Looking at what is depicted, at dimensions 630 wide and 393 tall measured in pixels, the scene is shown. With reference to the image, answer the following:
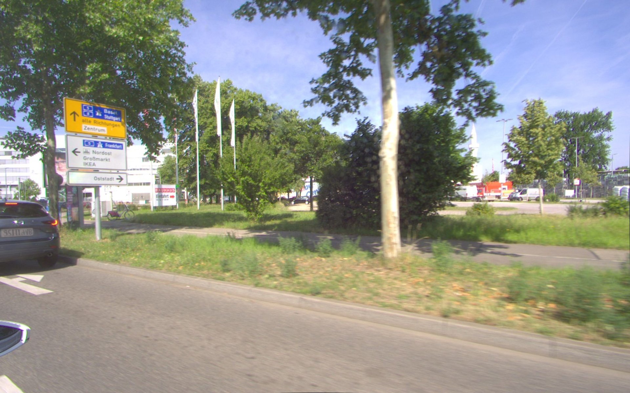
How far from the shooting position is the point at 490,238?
10.7m

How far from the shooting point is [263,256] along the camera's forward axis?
775 centimetres

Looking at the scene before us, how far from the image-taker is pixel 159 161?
1565 cm

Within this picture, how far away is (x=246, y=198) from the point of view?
18554 mm

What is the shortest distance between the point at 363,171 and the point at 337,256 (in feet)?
18.5

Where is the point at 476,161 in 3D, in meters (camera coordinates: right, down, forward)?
(6.43, -1.58, 12.89)

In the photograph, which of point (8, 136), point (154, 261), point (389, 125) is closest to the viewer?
point (389, 125)

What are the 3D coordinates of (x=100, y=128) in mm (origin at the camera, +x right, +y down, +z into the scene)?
(-7932, -2643, 11919)

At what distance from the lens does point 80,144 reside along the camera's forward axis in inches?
449

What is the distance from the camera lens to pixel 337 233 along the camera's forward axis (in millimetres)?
13438

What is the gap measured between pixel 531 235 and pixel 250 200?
44.4 feet

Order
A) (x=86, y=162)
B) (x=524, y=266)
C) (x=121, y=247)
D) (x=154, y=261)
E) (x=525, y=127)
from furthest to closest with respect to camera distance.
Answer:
(x=525, y=127) → (x=86, y=162) → (x=121, y=247) → (x=154, y=261) → (x=524, y=266)

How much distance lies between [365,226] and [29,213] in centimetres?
1097

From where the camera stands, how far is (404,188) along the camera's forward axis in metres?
11.8

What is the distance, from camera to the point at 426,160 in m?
12.2

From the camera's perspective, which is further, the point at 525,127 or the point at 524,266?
the point at 525,127

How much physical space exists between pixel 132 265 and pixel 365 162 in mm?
9305

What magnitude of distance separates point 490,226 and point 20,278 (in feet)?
42.7

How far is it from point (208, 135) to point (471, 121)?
46.1 meters

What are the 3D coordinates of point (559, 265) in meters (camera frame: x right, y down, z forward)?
(5.43, 1.35, 7.17)

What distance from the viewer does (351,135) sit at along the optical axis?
1328 cm

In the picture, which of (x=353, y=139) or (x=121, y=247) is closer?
(x=121, y=247)

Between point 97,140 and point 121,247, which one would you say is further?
point 97,140
